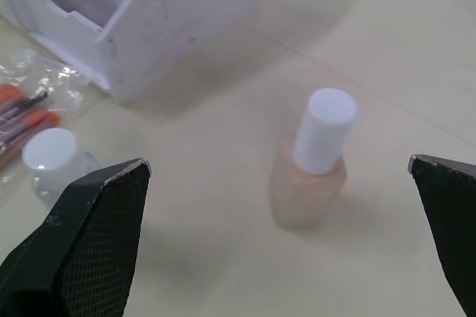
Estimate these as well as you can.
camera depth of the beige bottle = 0.21 m
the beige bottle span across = 0.04 m
